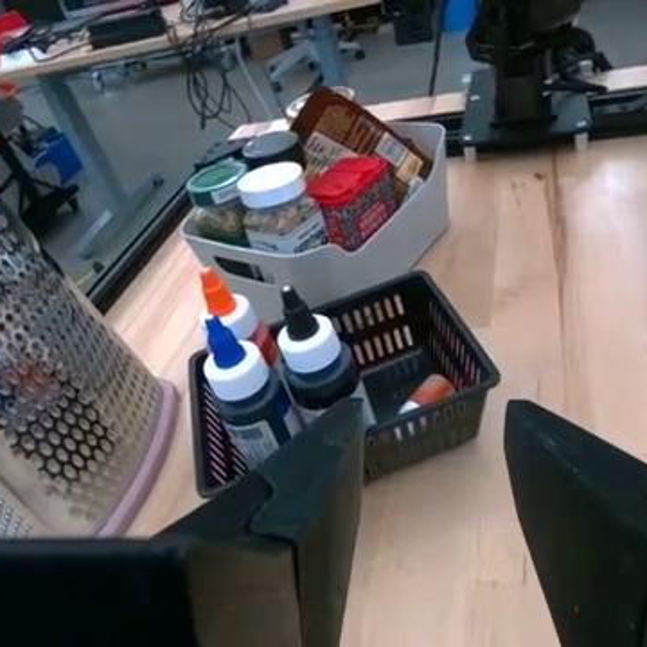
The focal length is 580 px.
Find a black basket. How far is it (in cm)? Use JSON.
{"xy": [405, 333], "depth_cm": 38.1}
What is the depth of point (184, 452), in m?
0.371
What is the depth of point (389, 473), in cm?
32.1
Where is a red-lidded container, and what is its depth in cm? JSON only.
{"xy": [353, 189], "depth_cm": 41.4}
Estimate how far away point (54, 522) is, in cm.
30.7
